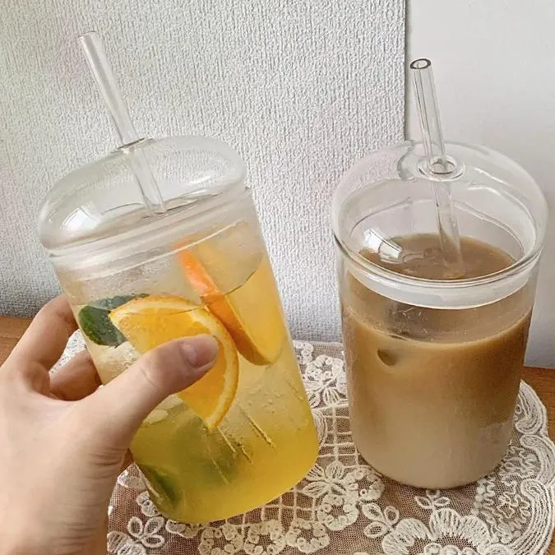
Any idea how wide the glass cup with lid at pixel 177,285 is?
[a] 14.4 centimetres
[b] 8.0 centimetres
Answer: [b] 8.0 centimetres
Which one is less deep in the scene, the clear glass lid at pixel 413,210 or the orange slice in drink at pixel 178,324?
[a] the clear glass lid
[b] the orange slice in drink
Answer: [b] the orange slice in drink
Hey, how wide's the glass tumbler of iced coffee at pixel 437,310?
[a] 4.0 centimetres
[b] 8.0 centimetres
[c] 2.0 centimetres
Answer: [b] 8.0 centimetres
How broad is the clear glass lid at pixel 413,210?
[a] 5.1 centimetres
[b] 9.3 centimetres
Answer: [b] 9.3 centimetres
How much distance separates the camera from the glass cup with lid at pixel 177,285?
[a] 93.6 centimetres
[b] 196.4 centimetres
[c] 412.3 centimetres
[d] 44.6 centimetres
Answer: [d] 44.6 centimetres
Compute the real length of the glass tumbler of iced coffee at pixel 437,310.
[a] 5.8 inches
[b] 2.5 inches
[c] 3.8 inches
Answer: [a] 5.8 inches
